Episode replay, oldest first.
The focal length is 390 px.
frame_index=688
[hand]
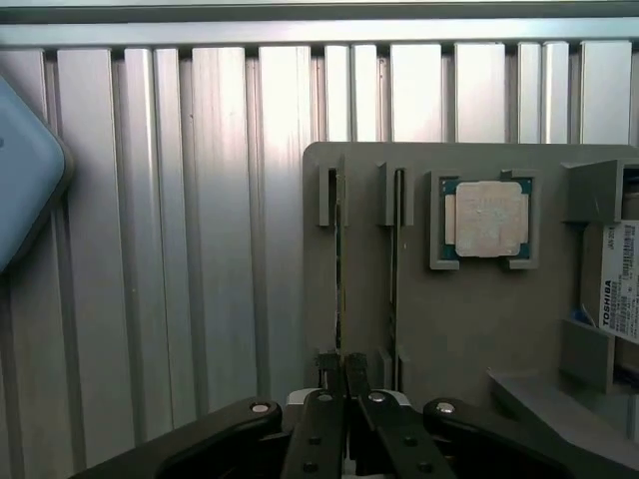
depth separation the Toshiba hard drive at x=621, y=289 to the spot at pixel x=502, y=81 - 1.4 inches
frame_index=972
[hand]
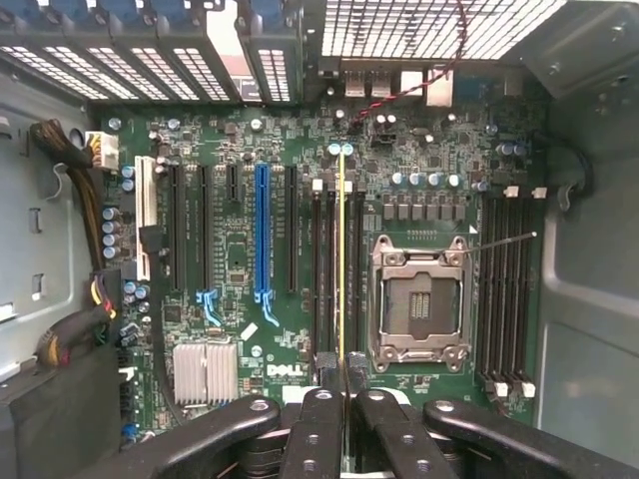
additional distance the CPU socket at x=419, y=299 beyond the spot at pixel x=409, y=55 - 2.0 inches
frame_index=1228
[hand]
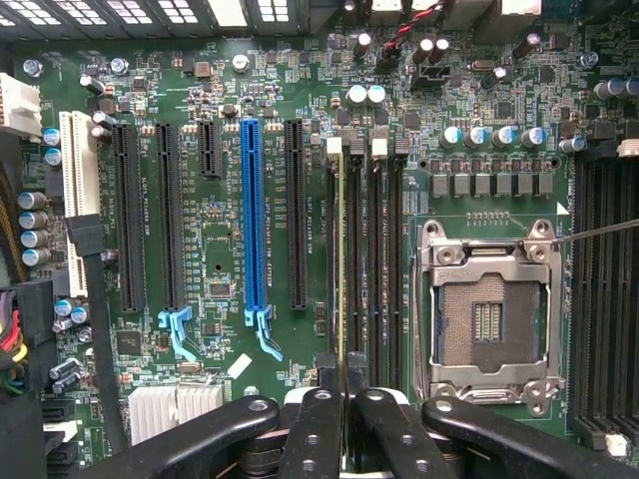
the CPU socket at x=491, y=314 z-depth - 7.8 inches
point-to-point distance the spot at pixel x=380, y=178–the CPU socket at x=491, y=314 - 3.5 inches
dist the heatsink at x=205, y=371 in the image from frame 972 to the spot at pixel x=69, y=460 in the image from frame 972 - 3.7 inches
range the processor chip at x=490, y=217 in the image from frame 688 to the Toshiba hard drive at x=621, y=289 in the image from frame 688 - 2.9 inches
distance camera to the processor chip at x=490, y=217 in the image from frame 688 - 8.7 inches
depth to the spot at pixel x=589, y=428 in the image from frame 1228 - 7.6 inches
